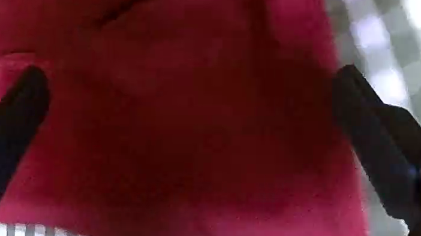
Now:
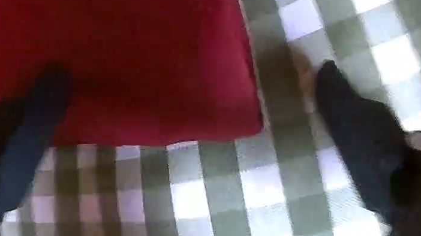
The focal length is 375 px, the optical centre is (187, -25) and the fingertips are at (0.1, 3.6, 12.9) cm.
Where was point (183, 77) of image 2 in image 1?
[296, 196]
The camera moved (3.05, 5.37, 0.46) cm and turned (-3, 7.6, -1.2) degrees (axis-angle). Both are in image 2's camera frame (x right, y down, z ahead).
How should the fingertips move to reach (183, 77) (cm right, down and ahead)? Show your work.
Same point in image 1: (296, 196)
Lens distortion: too large to triangulate
Depth by eye ≈ 15.0 cm
Right of the camera = (x - centre x) * depth / focal length = (183 - 187) * 15.0 / 375 = -0.2 cm
Down from the camera = (y - centre y) * depth / focal length = (77 - (-25)) * 15.0 / 375 = 4.1 cm
From the fingertips = (right, down, depth) - fingertips = (-0.2, 4.1, 15.0) - (0.1, 3.6, 12.9) = (-0.3, 0.5, 2.1) cm
If I closed now, would that point be between the fingertips? no
